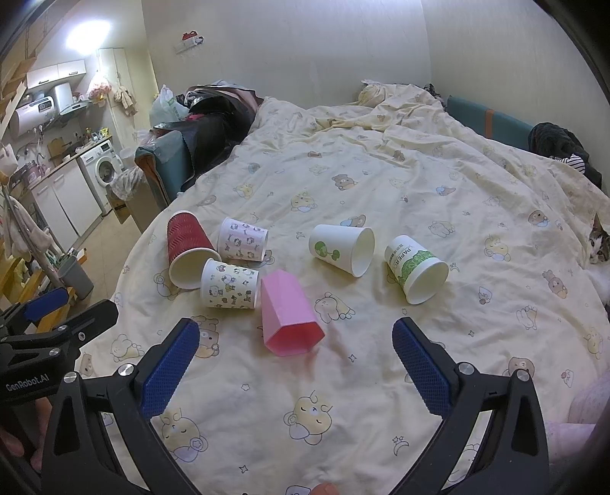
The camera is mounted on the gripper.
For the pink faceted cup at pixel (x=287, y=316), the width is 5.8 centimeters.
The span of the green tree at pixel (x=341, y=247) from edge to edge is 6.0 centimeters.
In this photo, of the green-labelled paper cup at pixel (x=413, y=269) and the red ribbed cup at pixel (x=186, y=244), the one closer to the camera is the green-labelled paper cup.
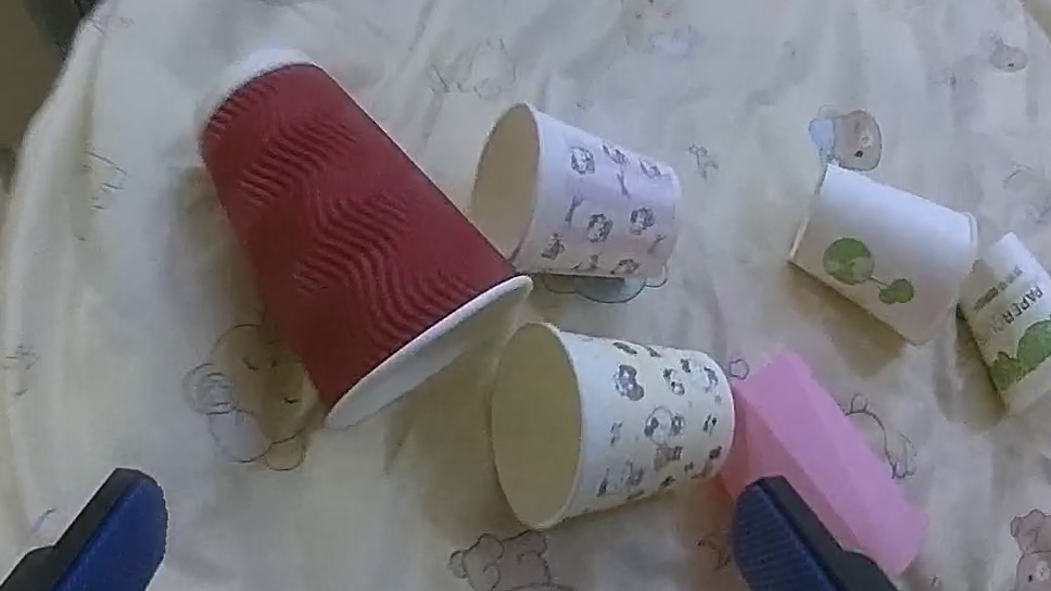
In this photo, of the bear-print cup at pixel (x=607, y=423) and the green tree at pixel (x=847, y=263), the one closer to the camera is the bear-print cup.
